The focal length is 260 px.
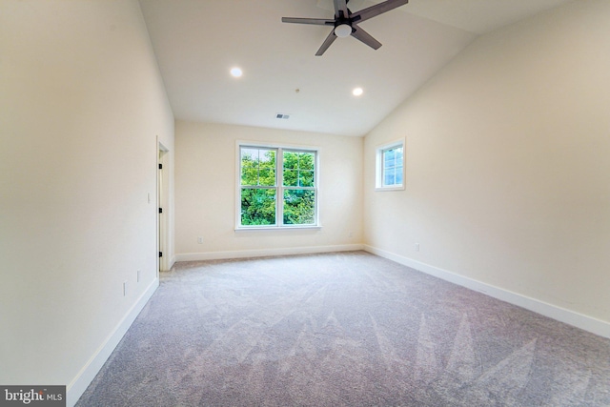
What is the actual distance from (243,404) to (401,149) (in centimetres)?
449

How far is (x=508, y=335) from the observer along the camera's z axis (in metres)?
2.27

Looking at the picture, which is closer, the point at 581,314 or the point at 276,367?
the point at 276,367

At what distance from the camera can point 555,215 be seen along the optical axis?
8.64ft

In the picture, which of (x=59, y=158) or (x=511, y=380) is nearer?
(x=59, y=158)

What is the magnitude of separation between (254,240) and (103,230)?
133 inches

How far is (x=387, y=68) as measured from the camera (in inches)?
149

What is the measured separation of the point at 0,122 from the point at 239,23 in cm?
267

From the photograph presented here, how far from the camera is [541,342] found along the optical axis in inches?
85.4

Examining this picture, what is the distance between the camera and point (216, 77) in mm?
3777

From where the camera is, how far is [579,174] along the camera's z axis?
2459 millimetres

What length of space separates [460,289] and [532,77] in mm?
2589

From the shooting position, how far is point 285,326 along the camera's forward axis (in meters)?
2.43

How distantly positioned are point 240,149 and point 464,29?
3935 mm

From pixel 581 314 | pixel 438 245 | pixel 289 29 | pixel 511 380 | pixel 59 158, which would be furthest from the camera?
pixel 438 245

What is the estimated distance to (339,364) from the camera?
6.12ft

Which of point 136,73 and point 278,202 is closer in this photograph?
point 136,73

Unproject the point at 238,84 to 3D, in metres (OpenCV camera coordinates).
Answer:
(-1.00, -1.80, 3.95)

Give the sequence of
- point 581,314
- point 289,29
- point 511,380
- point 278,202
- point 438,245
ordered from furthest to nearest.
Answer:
point 278,202 > point 438,245 > point 289,29 > point 581,314 > point 511,380

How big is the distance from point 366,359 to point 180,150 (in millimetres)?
4430

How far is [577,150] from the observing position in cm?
247

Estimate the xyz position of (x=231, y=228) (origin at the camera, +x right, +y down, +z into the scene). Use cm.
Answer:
(-143, 48, 506)

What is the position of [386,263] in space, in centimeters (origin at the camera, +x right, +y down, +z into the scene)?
(147, 109, 472)
